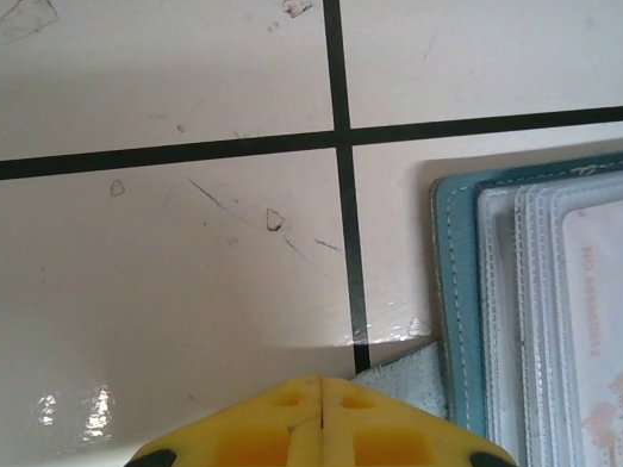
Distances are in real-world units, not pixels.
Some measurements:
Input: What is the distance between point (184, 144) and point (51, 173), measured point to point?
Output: 2.8 cm
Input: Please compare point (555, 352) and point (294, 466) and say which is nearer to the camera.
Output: point (294, 466)
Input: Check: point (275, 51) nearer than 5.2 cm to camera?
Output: no
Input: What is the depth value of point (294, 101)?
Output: 10.9 cm
